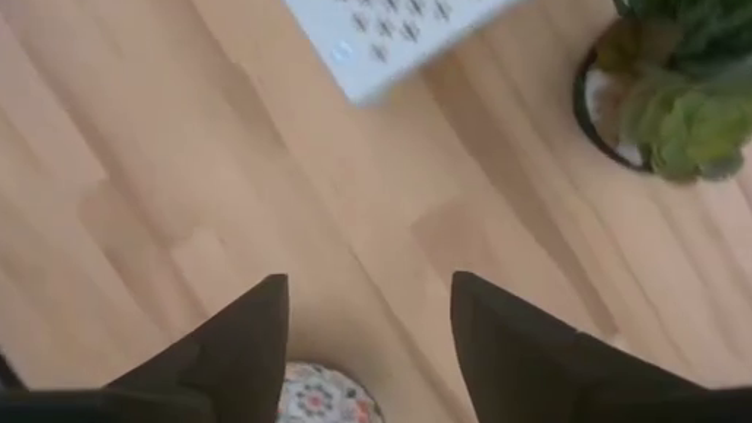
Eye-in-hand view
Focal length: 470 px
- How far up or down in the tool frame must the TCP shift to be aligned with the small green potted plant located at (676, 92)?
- Up by 28 mm
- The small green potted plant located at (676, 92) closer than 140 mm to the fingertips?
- No
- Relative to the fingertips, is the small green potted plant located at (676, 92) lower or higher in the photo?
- Higher
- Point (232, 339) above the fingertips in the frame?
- No
